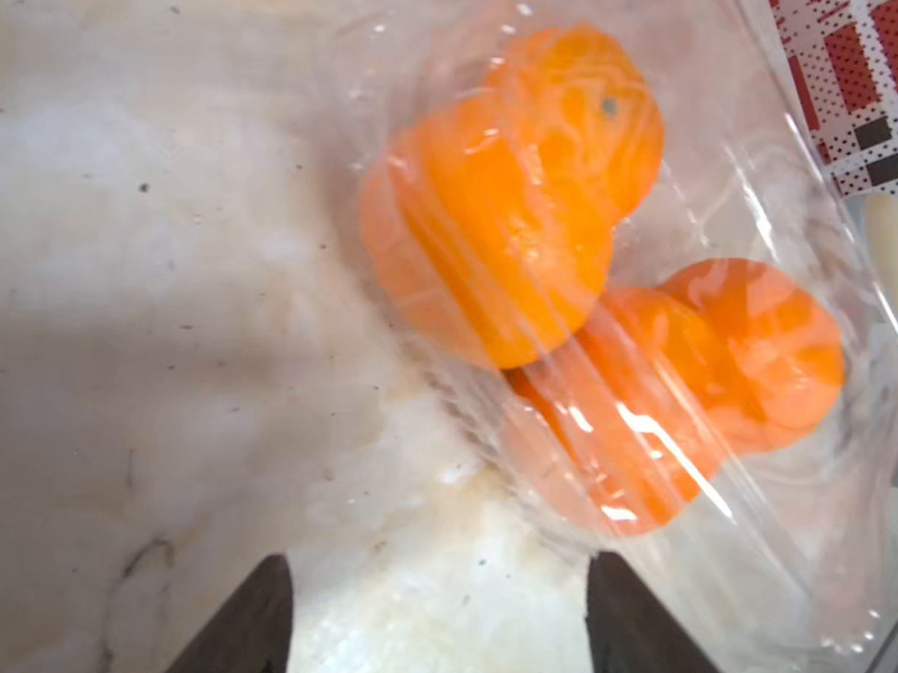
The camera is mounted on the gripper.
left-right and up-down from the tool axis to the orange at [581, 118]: right: 4.0 centimeters and up: 6.8 centimeters
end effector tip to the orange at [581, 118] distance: 11.4 centimeters
